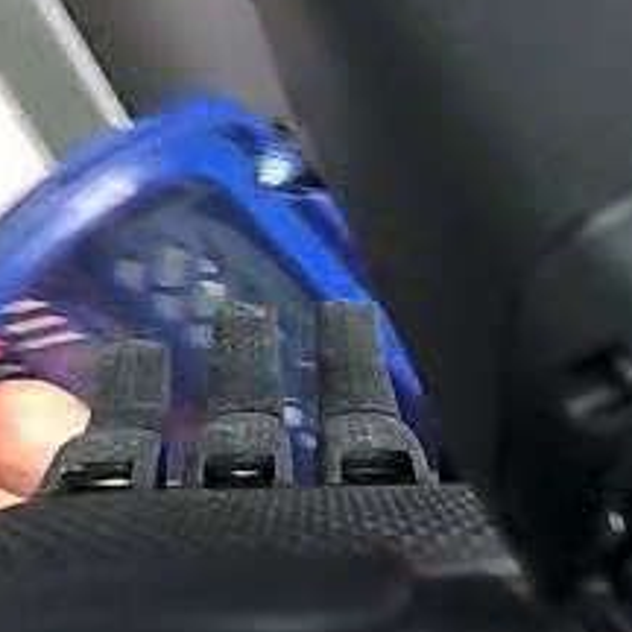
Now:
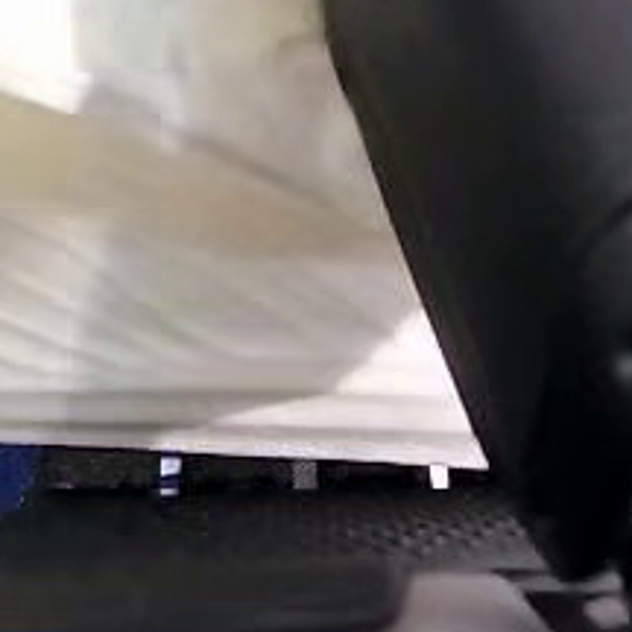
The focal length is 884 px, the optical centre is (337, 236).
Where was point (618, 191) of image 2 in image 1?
on the gripper
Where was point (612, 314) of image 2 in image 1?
on the gripper
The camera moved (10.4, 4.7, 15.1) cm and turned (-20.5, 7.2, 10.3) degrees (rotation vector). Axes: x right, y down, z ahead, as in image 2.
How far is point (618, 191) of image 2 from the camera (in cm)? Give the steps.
In image 1: it moves with the camera, so can't triangulate
Depth ≈ 5.7 cm
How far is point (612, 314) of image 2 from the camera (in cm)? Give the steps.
In image 1: it moves with the camera, so can't triangulate
Depth ≈ 5.6 cm
